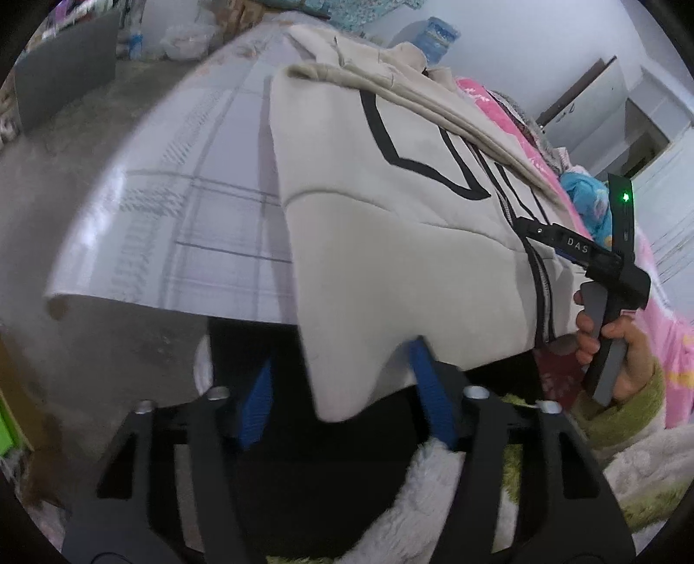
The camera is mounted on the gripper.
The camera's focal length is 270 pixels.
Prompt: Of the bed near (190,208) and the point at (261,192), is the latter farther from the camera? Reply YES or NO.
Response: YES

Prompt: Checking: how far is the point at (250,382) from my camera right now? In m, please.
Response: The point at (250,382) sits about 0.08 m away.

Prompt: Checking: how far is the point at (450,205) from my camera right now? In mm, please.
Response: 175 mm or so.

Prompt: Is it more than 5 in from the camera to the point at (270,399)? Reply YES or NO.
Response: NO

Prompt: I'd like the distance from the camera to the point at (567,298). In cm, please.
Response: The depth is 24 cm.

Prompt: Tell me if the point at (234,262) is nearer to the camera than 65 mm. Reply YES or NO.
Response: NO

